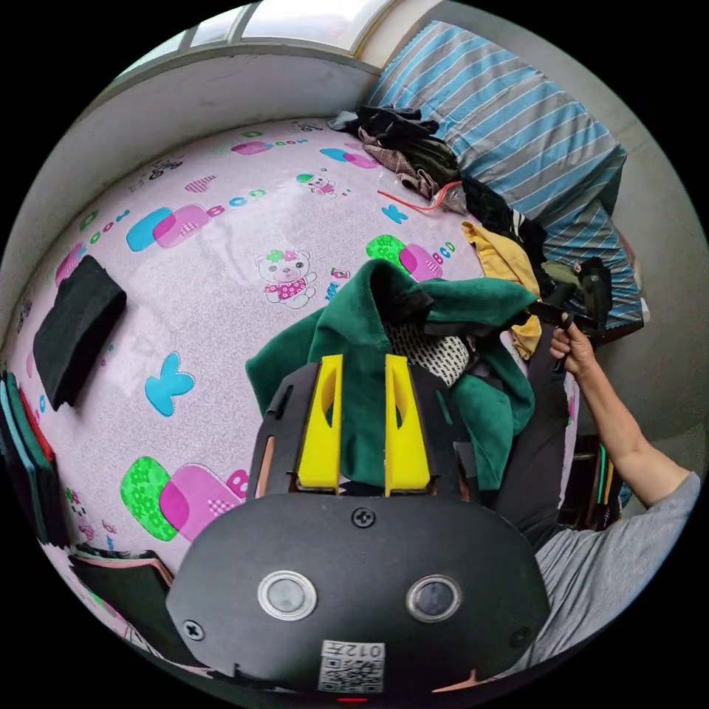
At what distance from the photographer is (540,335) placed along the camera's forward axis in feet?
1.68

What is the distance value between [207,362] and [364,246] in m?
0.39

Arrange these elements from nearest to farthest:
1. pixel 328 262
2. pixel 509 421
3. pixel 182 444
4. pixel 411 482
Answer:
pixel 411 482 < pixel 182 444 < pixel 509 421 < pixel 328 262

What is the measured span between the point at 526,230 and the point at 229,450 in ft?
4.42

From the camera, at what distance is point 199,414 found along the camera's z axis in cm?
24.2

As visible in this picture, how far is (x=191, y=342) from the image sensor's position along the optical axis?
26.0 cm

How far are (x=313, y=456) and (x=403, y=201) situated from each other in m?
0.74

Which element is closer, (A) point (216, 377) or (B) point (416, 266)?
(A) point (216, 377)

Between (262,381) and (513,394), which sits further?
(513,394)

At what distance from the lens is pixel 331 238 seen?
399mm

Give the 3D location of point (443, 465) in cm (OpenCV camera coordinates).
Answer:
(3.1, 3.8, 6.5)

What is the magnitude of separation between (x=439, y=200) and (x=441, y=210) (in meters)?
0.08

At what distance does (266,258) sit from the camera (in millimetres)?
337

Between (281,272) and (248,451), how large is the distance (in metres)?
0.30

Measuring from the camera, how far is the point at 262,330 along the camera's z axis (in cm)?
30.5

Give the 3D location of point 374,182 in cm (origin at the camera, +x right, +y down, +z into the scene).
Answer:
(5.5, -57.0, 53.0)

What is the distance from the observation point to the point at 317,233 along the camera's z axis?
1.286 feet

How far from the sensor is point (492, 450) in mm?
278

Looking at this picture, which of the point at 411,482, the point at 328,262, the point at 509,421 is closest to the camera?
the point at 411,482

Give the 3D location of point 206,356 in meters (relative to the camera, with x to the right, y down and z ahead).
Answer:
(-0.226, -0.005, 0.265)

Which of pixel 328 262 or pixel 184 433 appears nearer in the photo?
pixel 184 433

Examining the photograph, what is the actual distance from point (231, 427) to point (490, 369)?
0.47m

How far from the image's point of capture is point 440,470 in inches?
2.51
